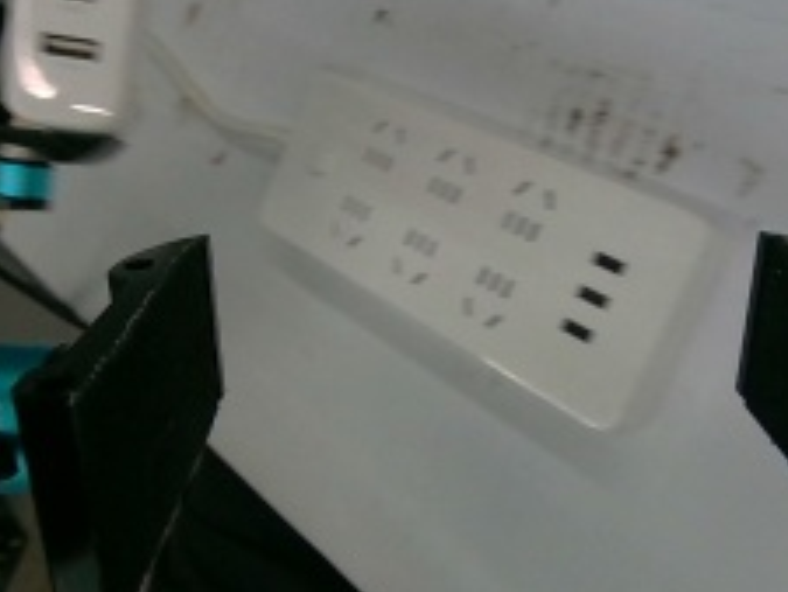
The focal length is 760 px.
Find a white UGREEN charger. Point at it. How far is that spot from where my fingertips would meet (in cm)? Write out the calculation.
Where the fingertips would meet: at (461, 285), depth ≈ 11.2 cm
White UGREEN charger: at (71, 12), depth ≈ 18.2 cm
Ahead = object depth − fingertip depth = 18.2 − 11.2 = 7.0 cm
Right of the fingertips ≈ -8.8 cm
Down from the fingertips ≈ -6.1 cm
Distance = √(ahead² + right² + down²) = √(7.0² + (-8.8)² + (-6.1)²) = 12.8 cm
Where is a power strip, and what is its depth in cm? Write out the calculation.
Pixel: (544, 264)
Opposite edges: (446, 338), (525, 148)
Size in pixels = √((525 − 446)² + (338 − 148)²) = 206 px
True size ≈ 8.5 cm
Depth = focal length × true size ÷ size in pixels = 760 × 8.5 ÷ 206 = 31.4 cm
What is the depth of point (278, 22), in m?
0.45
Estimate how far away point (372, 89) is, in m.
0.36
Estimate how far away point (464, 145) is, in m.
0.33
